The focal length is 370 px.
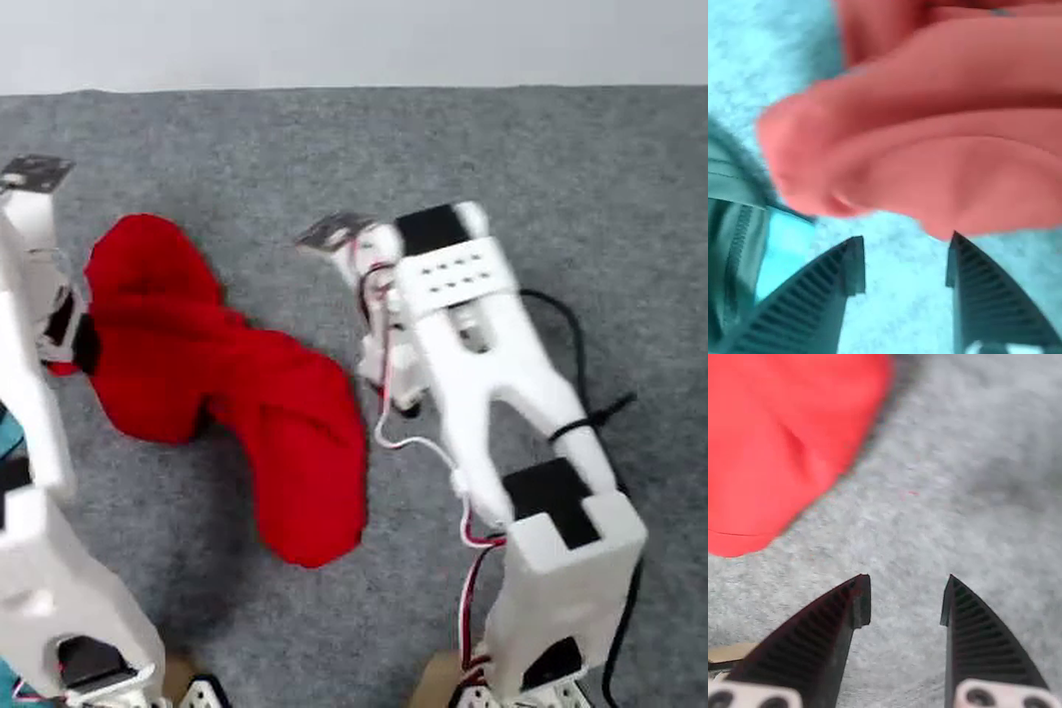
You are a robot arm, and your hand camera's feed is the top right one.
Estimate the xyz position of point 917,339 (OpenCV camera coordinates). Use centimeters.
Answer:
(2.0, 9.9, 22.3)

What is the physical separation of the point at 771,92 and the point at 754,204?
0.177ft

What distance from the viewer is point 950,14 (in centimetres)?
15.5

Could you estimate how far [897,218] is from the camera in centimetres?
19.5

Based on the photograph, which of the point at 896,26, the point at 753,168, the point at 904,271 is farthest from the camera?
the point at 904,271

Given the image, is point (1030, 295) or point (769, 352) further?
point (1030, 295)

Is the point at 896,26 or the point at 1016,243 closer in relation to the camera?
the point at 896,26

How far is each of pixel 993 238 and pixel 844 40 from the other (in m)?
0.127

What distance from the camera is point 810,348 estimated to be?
0.084 m

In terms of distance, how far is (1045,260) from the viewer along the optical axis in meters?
0.204

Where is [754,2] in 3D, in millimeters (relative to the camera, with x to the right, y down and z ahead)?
(-55, -73, 157)

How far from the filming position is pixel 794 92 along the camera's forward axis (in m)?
0.171

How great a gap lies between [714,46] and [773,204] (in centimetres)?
7.8

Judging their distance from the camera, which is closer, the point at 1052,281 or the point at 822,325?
the point at 822,325

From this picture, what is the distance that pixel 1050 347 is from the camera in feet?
0.255

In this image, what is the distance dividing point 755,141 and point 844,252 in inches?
3.36

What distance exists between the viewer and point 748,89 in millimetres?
170

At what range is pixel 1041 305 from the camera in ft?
0.706

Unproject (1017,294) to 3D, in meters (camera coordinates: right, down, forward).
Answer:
(0.035, 0.031, 0.096)

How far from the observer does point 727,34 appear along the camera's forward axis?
0.162m

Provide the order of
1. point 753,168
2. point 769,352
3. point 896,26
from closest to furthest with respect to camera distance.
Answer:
point 769,352, point 896,26, point 753,168

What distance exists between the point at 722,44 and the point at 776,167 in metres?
0.061

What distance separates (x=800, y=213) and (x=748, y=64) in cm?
7.6
